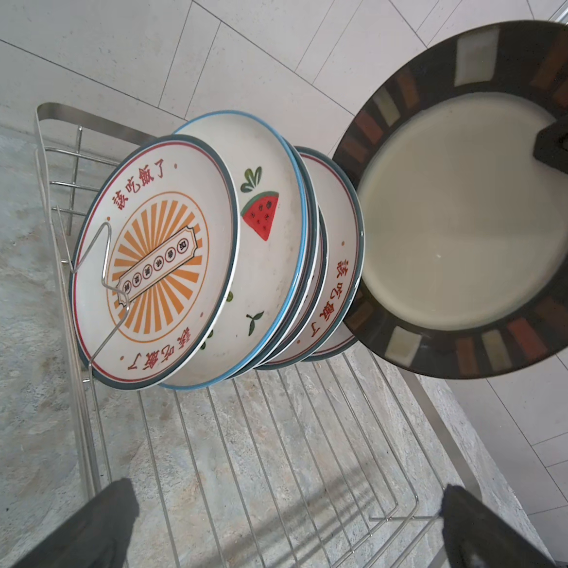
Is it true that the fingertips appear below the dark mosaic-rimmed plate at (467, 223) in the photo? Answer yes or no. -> yes
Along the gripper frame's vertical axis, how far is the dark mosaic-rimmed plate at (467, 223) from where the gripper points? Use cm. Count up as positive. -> +3.3
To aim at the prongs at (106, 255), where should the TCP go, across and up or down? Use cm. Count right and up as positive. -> (-15.1, +0.3)
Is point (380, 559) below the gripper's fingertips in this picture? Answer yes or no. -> yes
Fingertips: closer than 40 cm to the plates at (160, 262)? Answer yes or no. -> yes
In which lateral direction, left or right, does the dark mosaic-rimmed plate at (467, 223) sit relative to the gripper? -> right
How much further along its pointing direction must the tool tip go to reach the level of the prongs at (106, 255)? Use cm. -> 20.8
